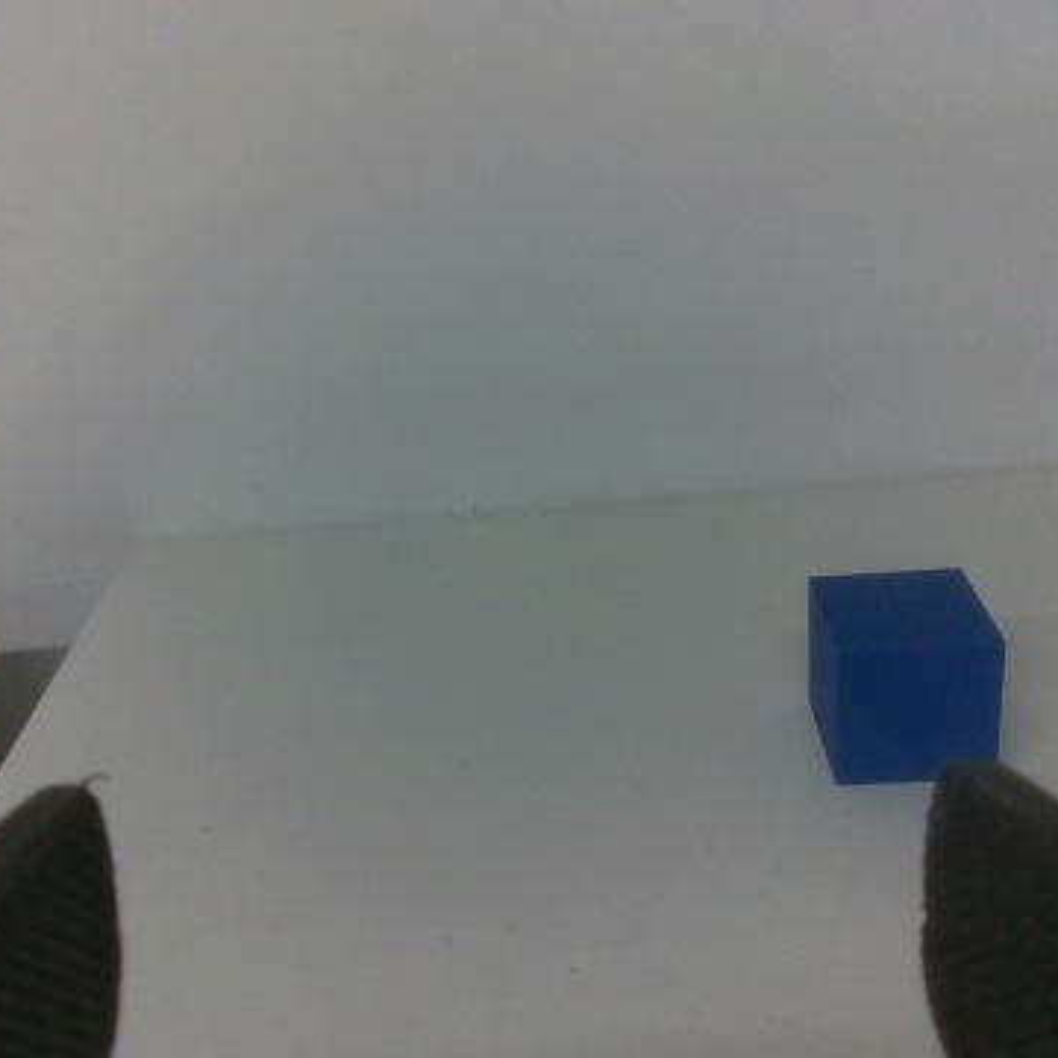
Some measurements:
Question: Tell me how far into the scene the blue cube at [909, 674] sits, measured from the camera. (Unit: cm)
Answer: 39.9

Question: Any idea how wide the blue cube at [909, 674] is? (Unit: cm)
Answer: 5.8

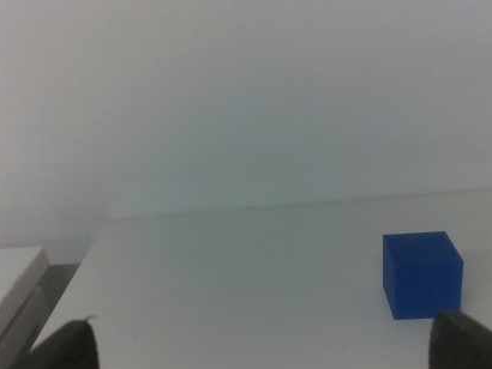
Question: Tell me how far into the scene the blue cube at [423, 274] sits, measured from the camera. (Unit: cm)
Answer: 39.9

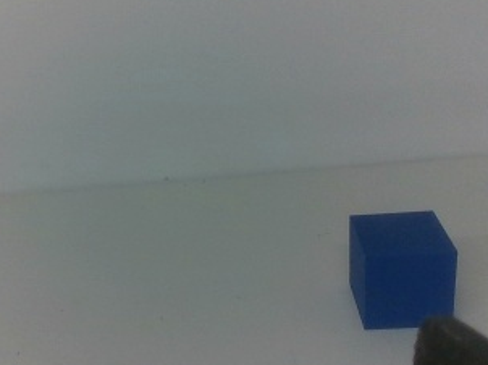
Question: Tell me how far into the scene the blue cube at [401, 268] sits, measured from the camera. (Unit: cm)
Answer: 40.0

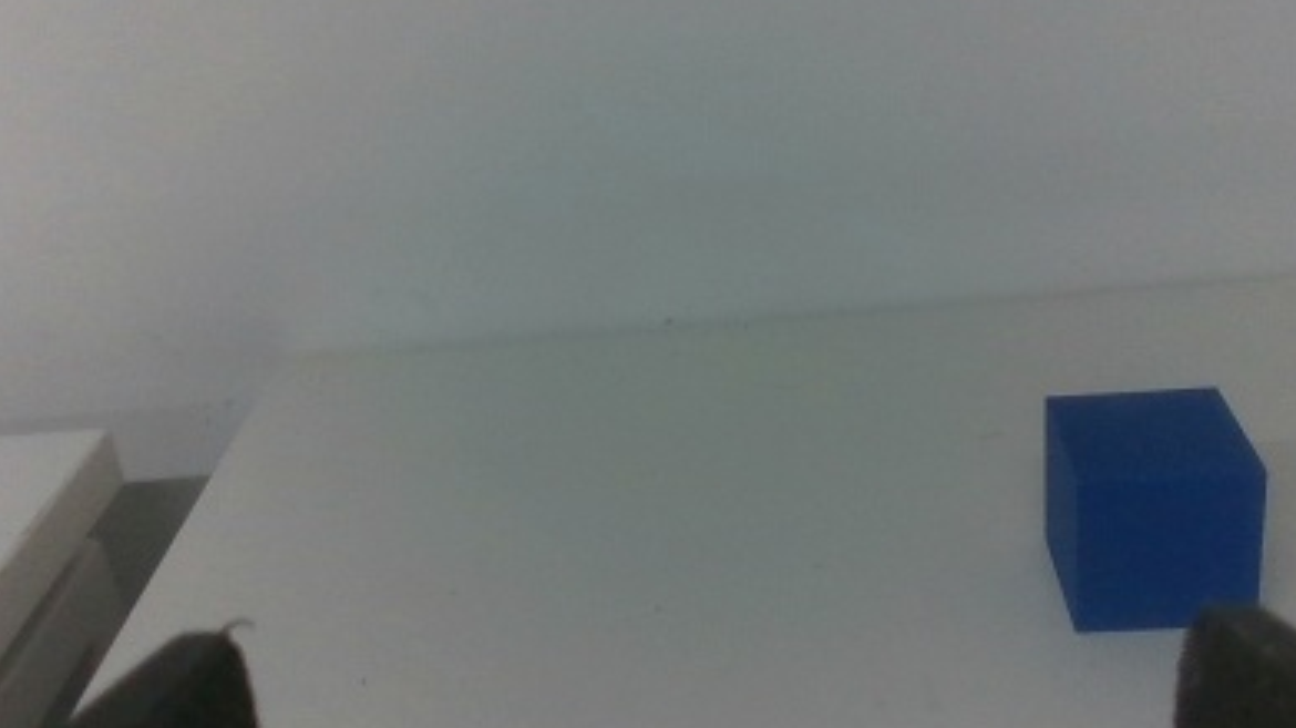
Question: Tell me how far into the scene the blue cube at [1158, 506] sits, measured from the camera. (Unit: cm)
Answer: 39.8

